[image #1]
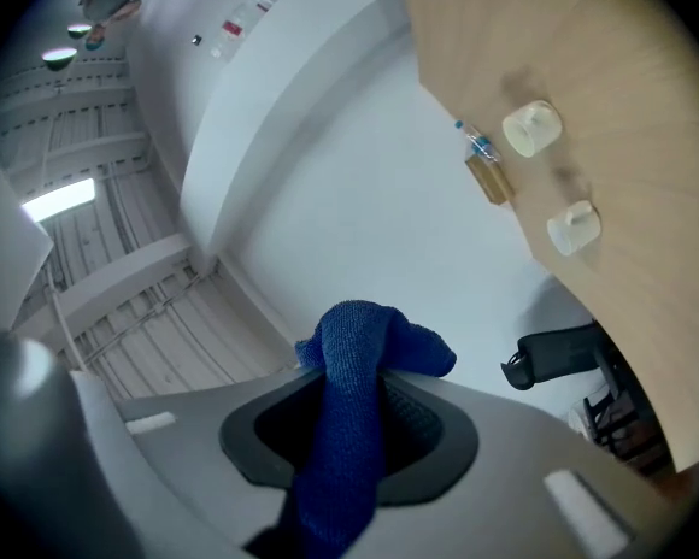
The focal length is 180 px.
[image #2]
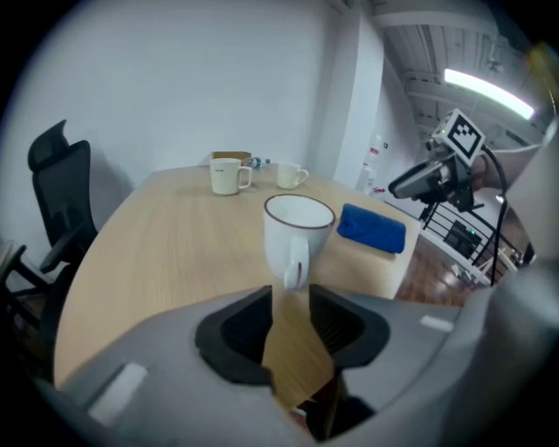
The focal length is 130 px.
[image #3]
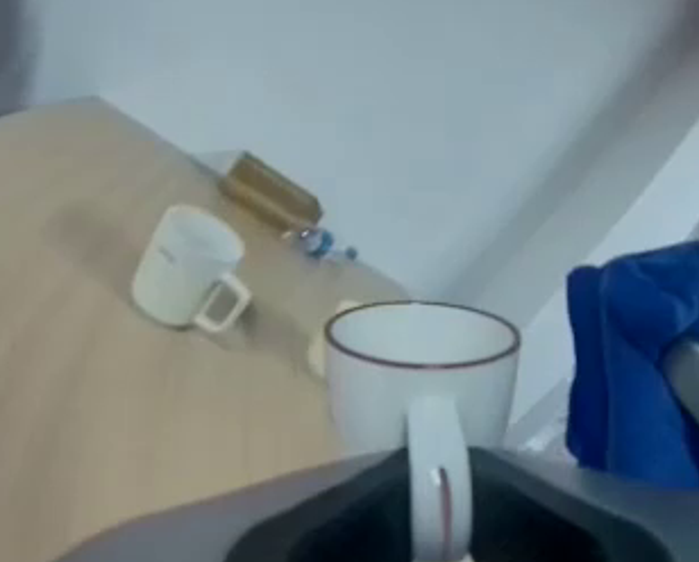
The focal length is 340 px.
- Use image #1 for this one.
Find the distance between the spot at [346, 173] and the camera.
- Around 850 millimeters.
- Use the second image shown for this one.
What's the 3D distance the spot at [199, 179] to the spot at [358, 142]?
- Around 1305 millimeters.
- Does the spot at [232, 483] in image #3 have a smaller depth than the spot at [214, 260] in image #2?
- Nope.
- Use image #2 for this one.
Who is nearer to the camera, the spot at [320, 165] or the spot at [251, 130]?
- The spot at [251, 130].
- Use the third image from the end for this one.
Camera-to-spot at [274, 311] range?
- Around 1559 millimeters.
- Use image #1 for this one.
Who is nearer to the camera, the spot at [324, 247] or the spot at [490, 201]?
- The spot at [490, 201].
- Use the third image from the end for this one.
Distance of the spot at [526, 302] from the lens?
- Around 753 millimeters.
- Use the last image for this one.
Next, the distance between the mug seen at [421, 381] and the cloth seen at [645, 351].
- Around 96 millimeters.
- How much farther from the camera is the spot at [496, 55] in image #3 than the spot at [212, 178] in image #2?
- 440 millimeters.
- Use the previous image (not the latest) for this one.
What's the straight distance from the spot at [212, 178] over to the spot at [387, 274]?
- Around 463 millimeters.
